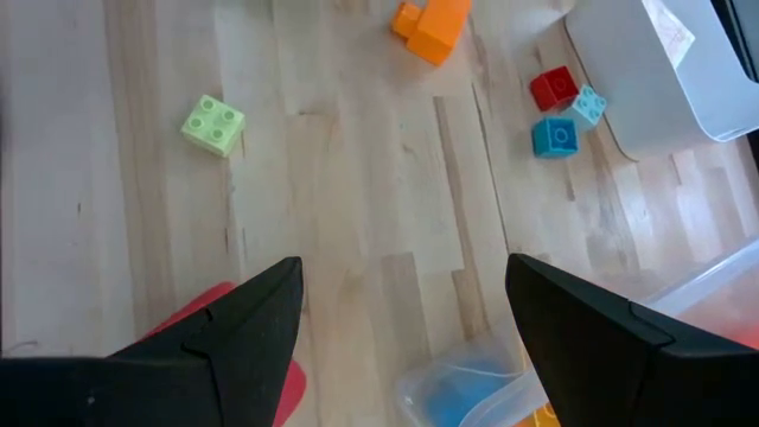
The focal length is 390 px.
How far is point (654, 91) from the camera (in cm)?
34.4
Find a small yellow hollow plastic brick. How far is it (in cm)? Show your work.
Position in the image: (215, 123)
Endpoints: (202, 147), (225, 105)
Size in the image = sqrt((225 - 202)^2 + (147 - 105)^2) = 48 px
True size ≈ 3.5 cm
Distance from the camera = focal length * true size / size in the image = 390 * 3.5 / 48 = 28.4 cm
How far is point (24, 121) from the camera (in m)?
0.259
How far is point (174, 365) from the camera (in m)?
0.050
